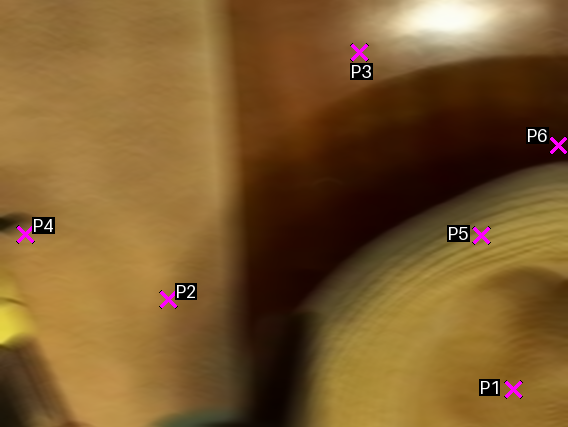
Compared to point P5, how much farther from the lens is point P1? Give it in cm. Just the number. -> 15.0
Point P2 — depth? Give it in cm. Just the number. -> 52.4
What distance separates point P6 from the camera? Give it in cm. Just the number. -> 52.4
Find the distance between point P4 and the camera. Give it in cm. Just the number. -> 49.8
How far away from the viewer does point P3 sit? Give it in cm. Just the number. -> 48.9
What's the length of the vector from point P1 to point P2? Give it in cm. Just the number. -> 20.6
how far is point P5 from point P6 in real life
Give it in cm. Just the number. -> 13.6
